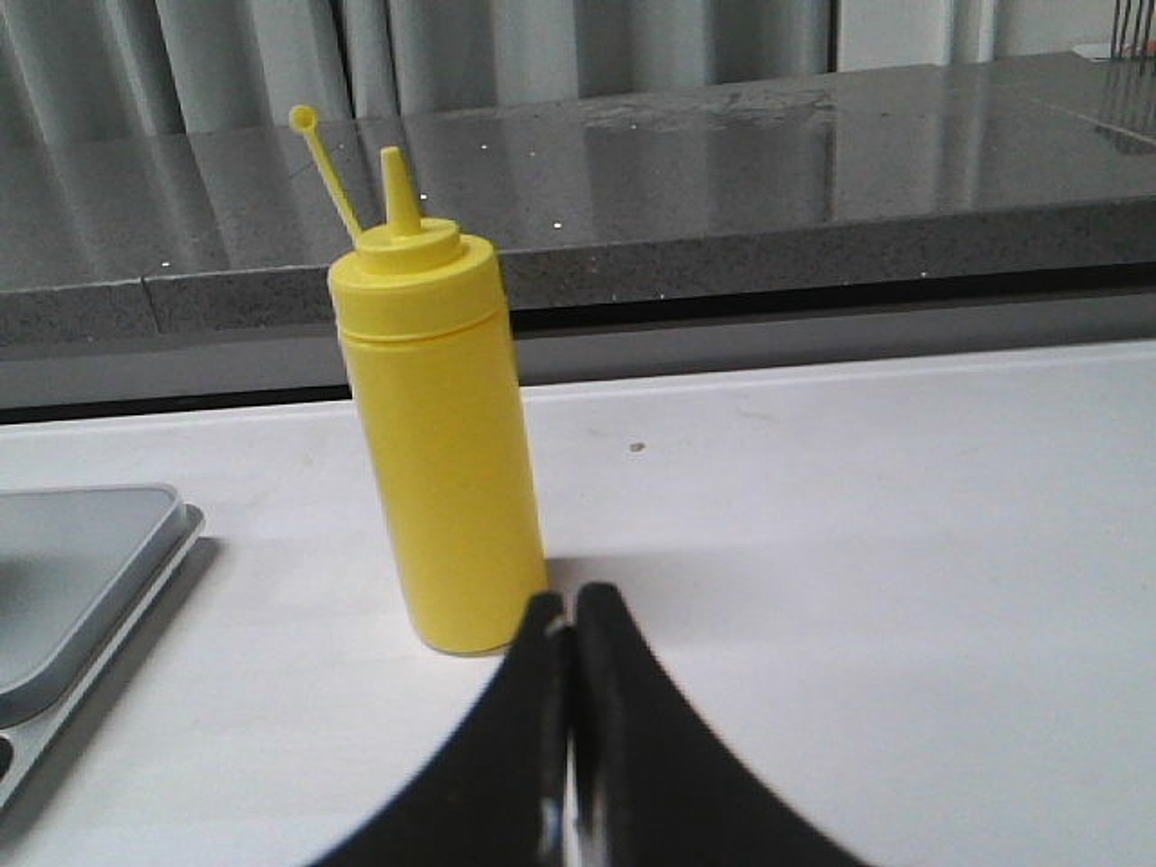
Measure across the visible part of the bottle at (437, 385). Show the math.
Actual size ≈ 20.2 cm
Endpoints: (384, 150), (497, 646)
Apparent size = √((497 - 384)² + (646 - 150)²) = 509 px
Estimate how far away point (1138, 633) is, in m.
0.350
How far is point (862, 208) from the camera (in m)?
0.567
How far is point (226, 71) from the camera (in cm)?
112.8
